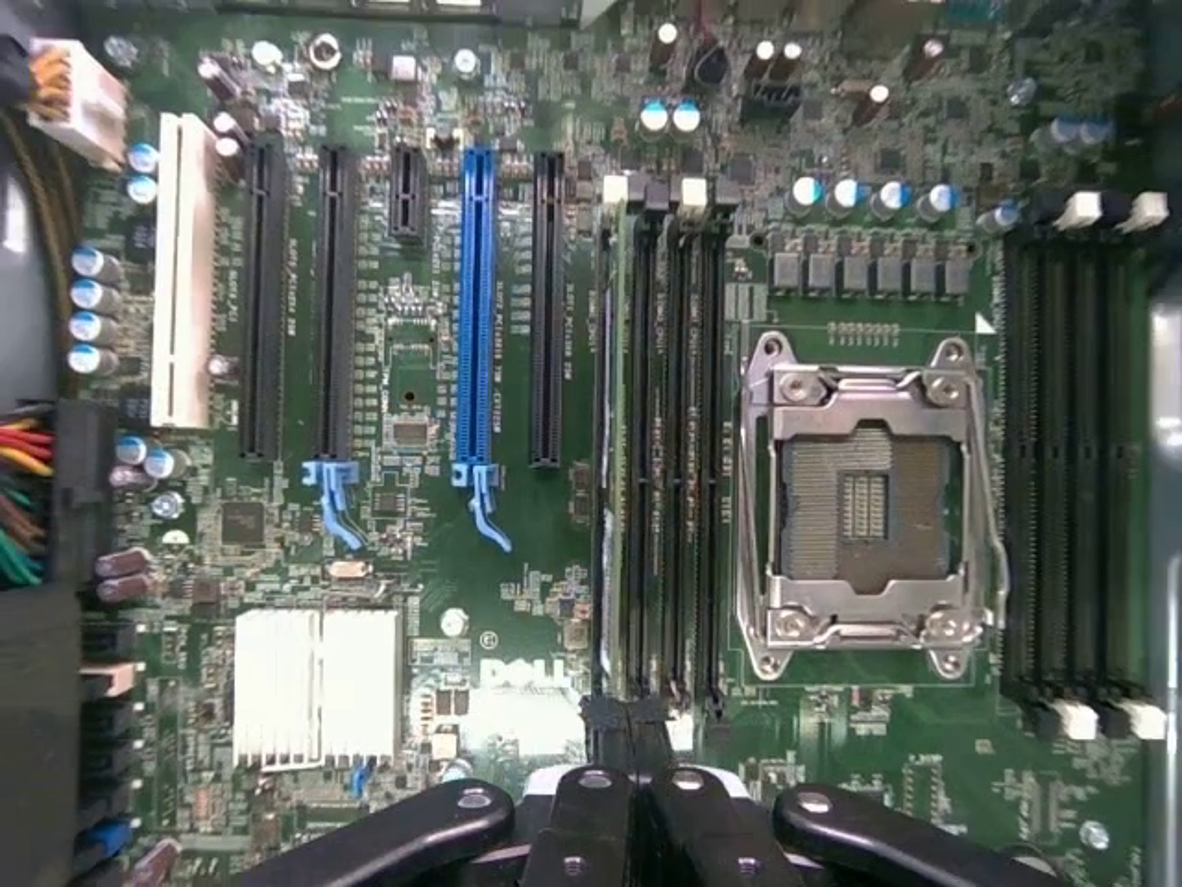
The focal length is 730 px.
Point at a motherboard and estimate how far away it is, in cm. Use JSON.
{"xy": [641, 352], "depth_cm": 21.5}
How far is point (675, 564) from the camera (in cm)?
21.4
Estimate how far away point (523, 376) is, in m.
0.215
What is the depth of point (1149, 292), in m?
0.223
